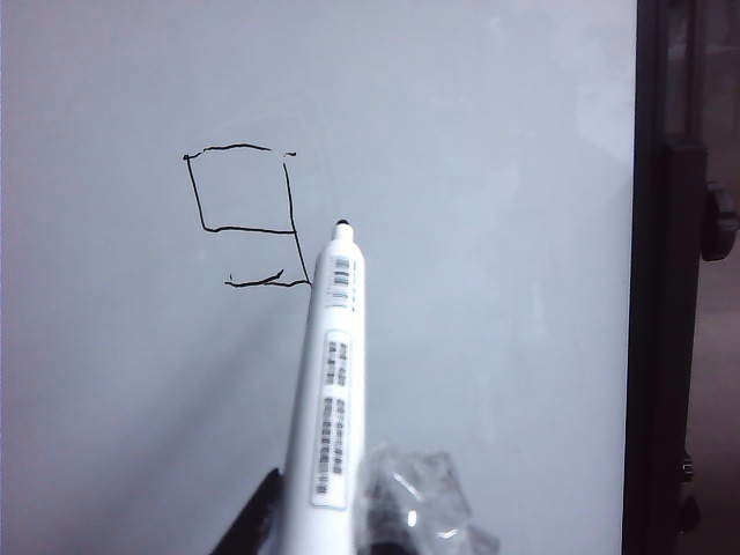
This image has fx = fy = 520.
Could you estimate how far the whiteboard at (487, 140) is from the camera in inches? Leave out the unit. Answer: 13.0
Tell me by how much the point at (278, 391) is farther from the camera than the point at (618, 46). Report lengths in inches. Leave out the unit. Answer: 5.6
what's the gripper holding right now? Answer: a white marker pen
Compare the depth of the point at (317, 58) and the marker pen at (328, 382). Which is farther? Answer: point at (317, 58)
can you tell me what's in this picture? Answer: a white marker is held up in front of a whiteboard that has a shape like a squarish number 9 drawn on it in thin black lines, with a dark frame along the right side.
